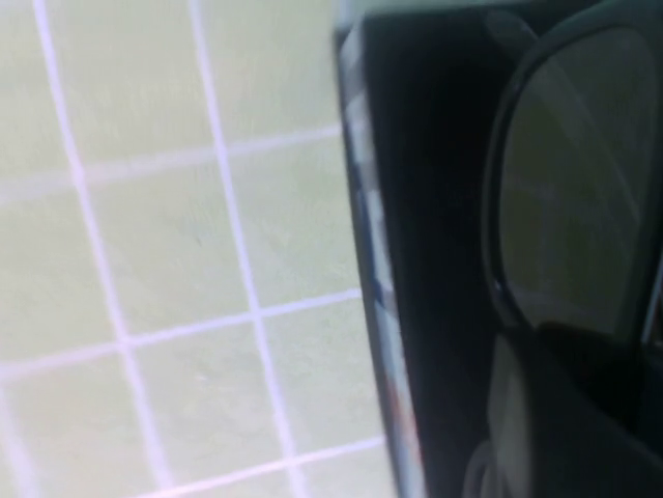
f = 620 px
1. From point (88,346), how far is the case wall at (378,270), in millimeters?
90 millimeters
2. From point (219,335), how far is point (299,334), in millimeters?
25 millimeters
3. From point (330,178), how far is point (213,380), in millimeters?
72 millimeters
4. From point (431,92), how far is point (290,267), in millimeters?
66 millimeters
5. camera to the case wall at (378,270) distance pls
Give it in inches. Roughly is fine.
7 inches
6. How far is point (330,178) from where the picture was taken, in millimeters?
186 millimeters
